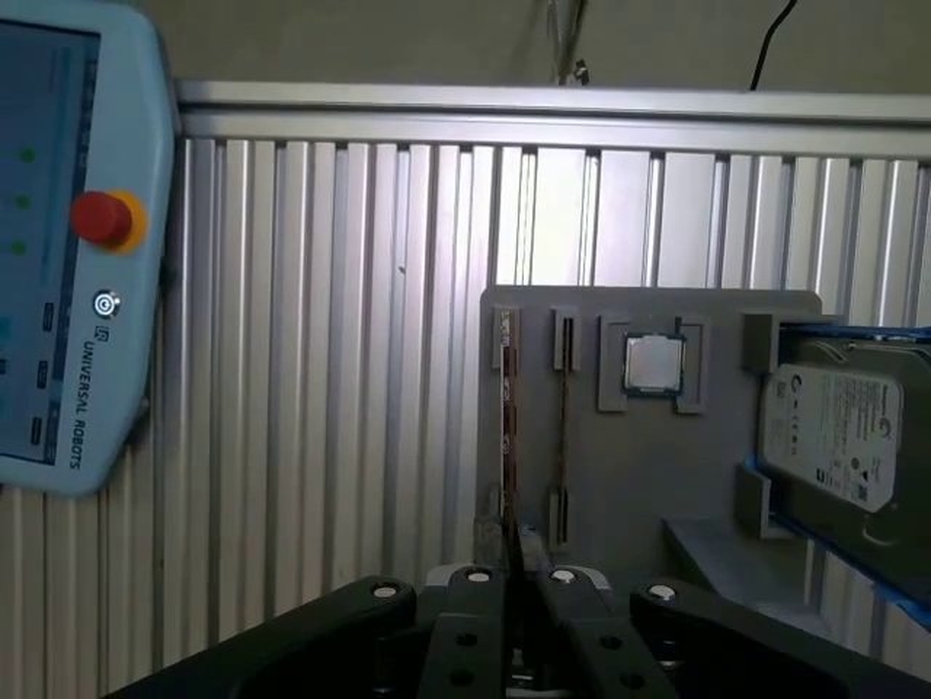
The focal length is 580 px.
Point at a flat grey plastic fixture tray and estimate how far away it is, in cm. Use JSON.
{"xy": [611, 482], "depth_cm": 35.7}
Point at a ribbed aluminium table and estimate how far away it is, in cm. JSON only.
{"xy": [336, 366], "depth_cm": 37.1}
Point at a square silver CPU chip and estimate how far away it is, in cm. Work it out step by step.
Position in the image: (653, 366)
Endpoints: (651, 395), (655, 334)
Span in the image = sqrt((655 - 651)**2 + (395 - 334)**2) = 61 px
True span ~ 3.6 cm
Depth = focal length * true span / span in the image = 580 * 3.6 / 61 = 34.2 cm
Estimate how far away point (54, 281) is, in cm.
34.5
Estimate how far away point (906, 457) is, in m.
0.224
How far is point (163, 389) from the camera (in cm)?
37.9
